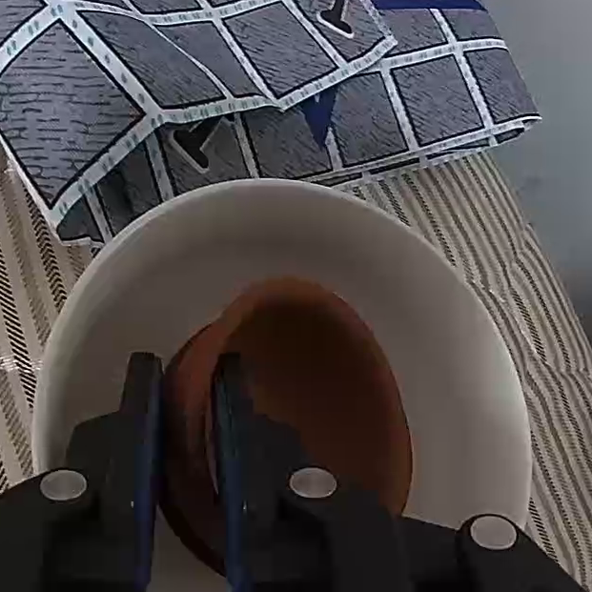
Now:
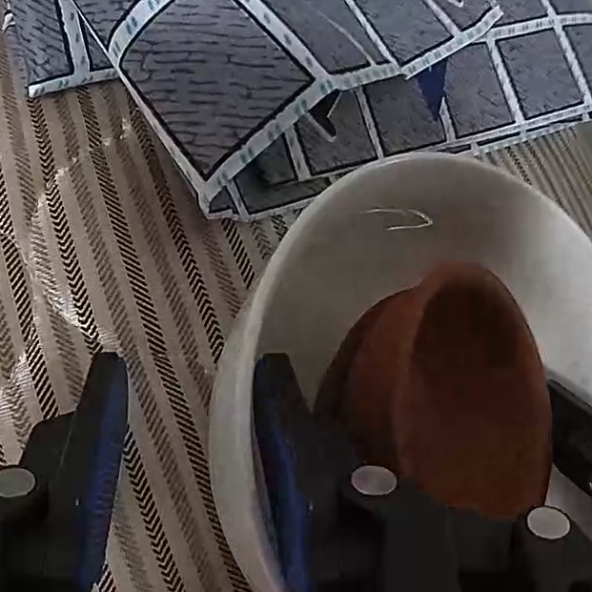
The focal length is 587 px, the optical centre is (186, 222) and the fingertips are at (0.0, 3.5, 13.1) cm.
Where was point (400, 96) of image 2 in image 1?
[283, 127]
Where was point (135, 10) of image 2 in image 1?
out of view
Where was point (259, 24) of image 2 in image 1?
[100, 65]
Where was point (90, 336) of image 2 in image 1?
out of view
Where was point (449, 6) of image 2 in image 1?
[337, 37]
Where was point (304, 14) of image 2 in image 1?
[156, 53]
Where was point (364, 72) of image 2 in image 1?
[214, 106]
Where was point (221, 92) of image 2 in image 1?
[63, 129]
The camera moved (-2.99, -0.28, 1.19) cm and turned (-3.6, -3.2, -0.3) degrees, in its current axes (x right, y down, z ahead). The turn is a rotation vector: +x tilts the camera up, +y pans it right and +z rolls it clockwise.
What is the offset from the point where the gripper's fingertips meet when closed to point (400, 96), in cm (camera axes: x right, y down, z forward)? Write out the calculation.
Match in image 1: (283, 127)
Lens distortion: too large to triangulate
Depth ~ 20.5 cm
Right of the camera ~ 8.0 cm
Down from the camera ~ -4.7 cm
From the fingertips = (right, down, depth) - fingertips = (8.0, -4.7, 20.5) - (0.0, 3.5, 13.1) = (8.0, -8.2, 7.4) cm
If I closed now, would that point be between the fingertips? no
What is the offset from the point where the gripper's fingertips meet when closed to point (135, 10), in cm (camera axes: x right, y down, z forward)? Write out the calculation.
Match in image 1: out of view, so can't triangulate
Depth ~ 13.4 cm
Right of the camera ~ -1.2 cm
Down from the camera ~ -5.1 cm
From the fingertips = (right, down, depth) - fingertips = (-1.2, -5.1, 13.4) - (0.0, 3.5, 13.1) = (-1.2, -8.6, 0.3) cm
If I closed now, would that point be between the fingertips? no
